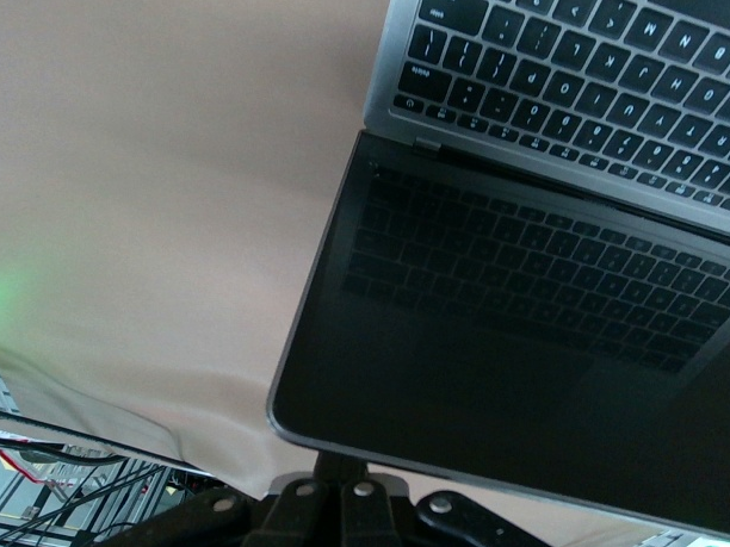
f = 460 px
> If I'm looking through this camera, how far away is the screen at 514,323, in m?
0.168 m
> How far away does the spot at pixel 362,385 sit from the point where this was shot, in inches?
5.0 in
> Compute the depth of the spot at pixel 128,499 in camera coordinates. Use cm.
112.2 cm
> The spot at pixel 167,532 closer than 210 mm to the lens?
Yep
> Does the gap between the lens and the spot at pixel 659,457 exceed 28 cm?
Nope
